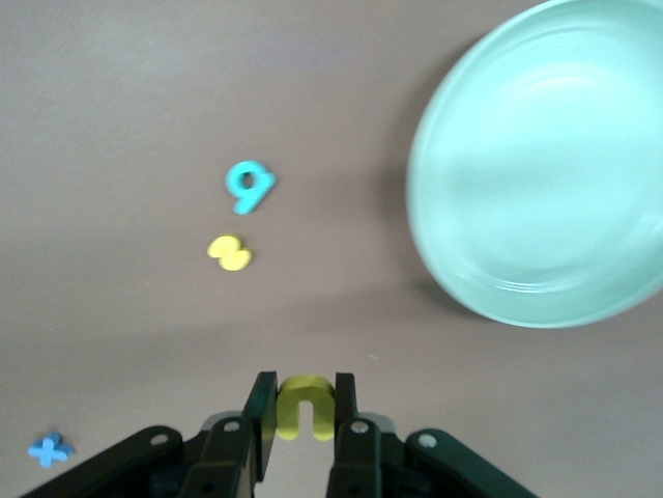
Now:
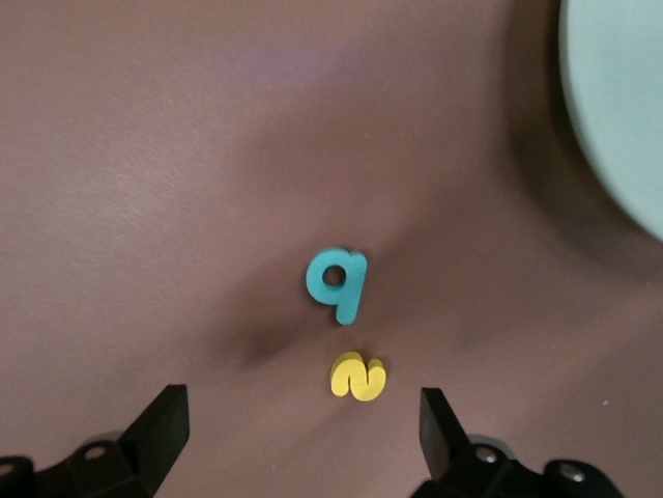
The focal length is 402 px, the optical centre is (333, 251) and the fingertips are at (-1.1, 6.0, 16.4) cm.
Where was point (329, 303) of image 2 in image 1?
[235, 195]
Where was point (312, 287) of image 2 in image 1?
[228, 179]
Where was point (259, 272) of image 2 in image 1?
[203, 152]
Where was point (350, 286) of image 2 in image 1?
[255, 191]
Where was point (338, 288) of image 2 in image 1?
[246, 188]
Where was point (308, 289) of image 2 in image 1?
[225, 179]
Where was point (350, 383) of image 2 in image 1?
[221, 252]
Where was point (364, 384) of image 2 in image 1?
[230, 258]
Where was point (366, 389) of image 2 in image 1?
[229, 262]
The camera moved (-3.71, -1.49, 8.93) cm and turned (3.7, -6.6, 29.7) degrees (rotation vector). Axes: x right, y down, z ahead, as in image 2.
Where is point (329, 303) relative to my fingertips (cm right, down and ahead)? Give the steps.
Match in image 1: (235, 195)
Lens distortion: small
Without the rotation = (235, 195) rotated by (-3.7, 6.6, -29.7) degrees = (273, 264)
Parallax in x = 273 - 329 = -56 px
Pixels from centre = 273 - 333 = -60 px
Depth = (focal length * move right - pixels from centre * move ahead) / parallax = (402 * (-3.71) - (-60) * 8.93) / (-56) = (-1491.42 - (-535.8)) / (-56) = -955.62 / (-56) = 17.1 cm
Right of the camera = (x - centre x) * depth / focal length = (329 - 333) * 17.1 / 402 = -0.2 cm
Down from the camera = (y - centre y) * depth / focal length = (303 - 251) * 17.1 / 402 = 2.2 cm
Offset = (right, down, depth) - fingertips = (-0.2, 2.2, 17.1) - (-1.1, 6.0, 16.4) = (0.9, -3.8, 0.7) cm
Between the fingers? no
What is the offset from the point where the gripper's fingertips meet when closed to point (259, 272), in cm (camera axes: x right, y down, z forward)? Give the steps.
Match in image 1: (203, 152)
Lens distortion: small
Without the rotation = (203, 152) rotated by (-3.7, 6.6, -29.7) degrees = (228, 243)
Parallax in x = 228 - 259 = -31 px
Pixels from centre = 228 - 333 = -105 px
Depth = (focal length * move right - pixels from centre * move ahead) / parallax = (402 * (-3.71) - (-105) * 8.93) / (-31) = (-1491.42 - (-937.65)) / (-31) = -553.77 / (-31) = 17.9 cm
Right of the camera = (x - centre x) * depth / focal length = (259 - 333) * 17.9 / 402 = -3.3 cm
Down from the camera = (y - centre y) * depth / focal length = (272 - 251) * 17.9 / 402 = 0.9 cm
Offset = (right, down, depth) - fingertips = (-3.3, 0.9, 17.9) - (-1.1, 6.0, 16.4) = (-2.2, -5.1, 1.5) cm
Between the fingers? no
